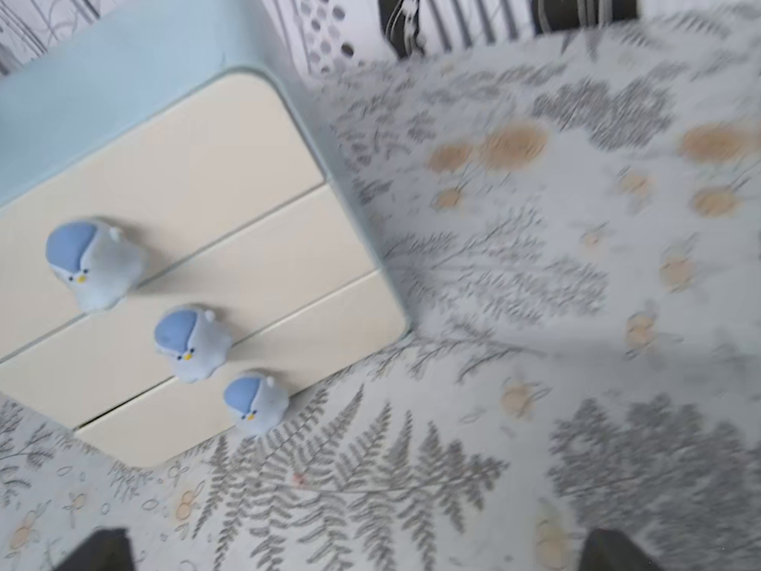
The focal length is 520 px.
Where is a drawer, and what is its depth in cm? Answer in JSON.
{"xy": [350, 325], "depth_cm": 25.7}
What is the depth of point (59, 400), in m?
0.24
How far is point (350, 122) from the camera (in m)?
0.42
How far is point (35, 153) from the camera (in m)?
0.19
